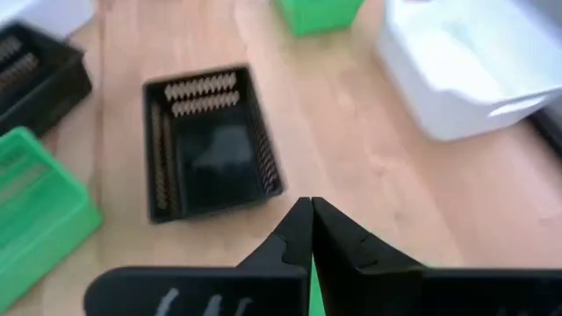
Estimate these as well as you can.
(1) lateral delta fingertips to the white basket at pixel column 471, row 53
(in cm) Just the number. Count left as positive.
Solution: -23.8
(2) lateral delta fingertips to the black basket at pixel column 213, row 172
(in cm) Just the number. Positive means left.
Solution: 8.1
(3) lateral delta fingertips to the green basket at pixel column 49, row 215
(in cm) Just the number. Positive means left.
Solution: 23.4
(4) In the eye-in-hand camera, how far vertically is the white basket at pixel column 471, row 53 from the gripper's approach line, in cm? Just the number. Positive means down.
Solution: -5.7
(5) Along the approach direction, how far is the black basket at pixel column 213, row 172 past the fingertips, in cm? Just the number.
Solution: 17.1
(6) camera view, up or down, to get the fingers pointed at the green basket at pixel column 49, row 215
Solution: down
